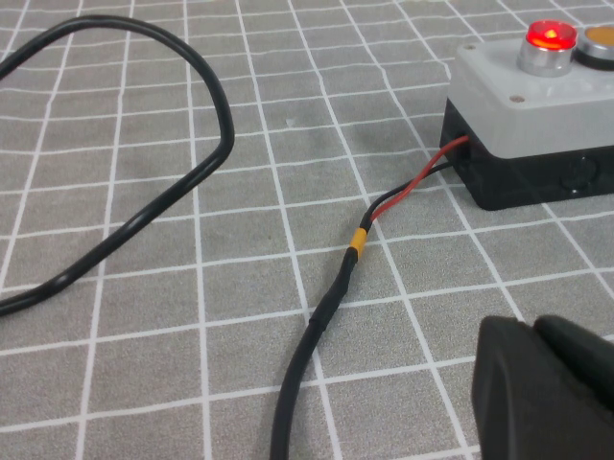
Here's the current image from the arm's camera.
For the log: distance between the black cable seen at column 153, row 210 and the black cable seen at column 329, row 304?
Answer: 9.2 centimetres
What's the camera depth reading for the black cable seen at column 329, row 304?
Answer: 27.0 centimetres
